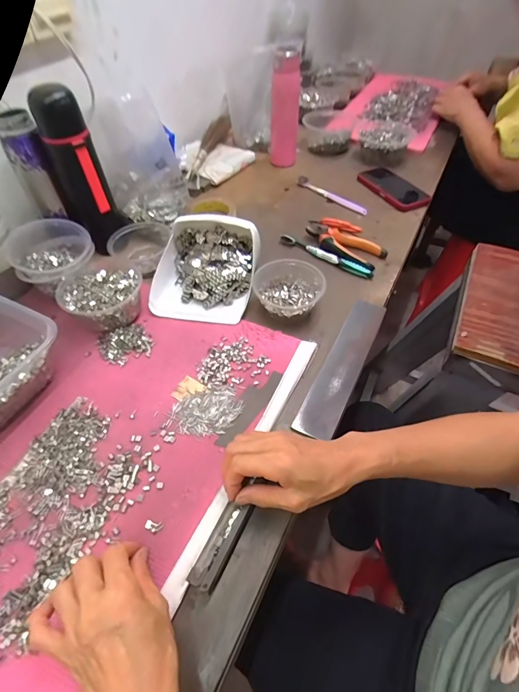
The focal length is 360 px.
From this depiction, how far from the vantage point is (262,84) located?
2.803 feet

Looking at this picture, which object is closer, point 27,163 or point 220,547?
point 220,547

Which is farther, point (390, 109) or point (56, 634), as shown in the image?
point (390, 109)

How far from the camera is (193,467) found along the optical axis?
397mm

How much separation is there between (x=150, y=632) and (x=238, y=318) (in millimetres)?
372

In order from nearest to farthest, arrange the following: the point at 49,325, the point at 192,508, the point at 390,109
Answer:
1. the point at 192,508
2. the point at 49,325
3. the point at 390,109

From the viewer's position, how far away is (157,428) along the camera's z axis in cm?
42.5

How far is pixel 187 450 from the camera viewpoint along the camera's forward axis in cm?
40.8

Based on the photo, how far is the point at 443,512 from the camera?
54.0 cm

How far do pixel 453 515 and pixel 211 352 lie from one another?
42.9cm

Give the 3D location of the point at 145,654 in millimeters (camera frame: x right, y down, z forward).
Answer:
(-80, 218, 251)

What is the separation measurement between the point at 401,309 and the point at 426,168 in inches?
30.33

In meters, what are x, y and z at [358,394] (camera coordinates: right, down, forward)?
(0.320, 0.159, 1.152)

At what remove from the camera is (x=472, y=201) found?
107.9 centimetres

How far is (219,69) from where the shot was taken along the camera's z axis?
2.618 ft

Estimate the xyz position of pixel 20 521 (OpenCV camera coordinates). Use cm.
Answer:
(-24.4, 17.9, 36.3)

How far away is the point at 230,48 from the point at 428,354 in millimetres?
900

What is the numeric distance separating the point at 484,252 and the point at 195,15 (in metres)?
0.77

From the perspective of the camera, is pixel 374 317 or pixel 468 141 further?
pixel 468 141

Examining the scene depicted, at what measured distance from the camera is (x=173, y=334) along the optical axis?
52.0cm

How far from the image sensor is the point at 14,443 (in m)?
0.42

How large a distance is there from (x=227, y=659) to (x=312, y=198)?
780 mm

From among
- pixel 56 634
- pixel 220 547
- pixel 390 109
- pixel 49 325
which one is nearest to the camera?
pixel 56 634
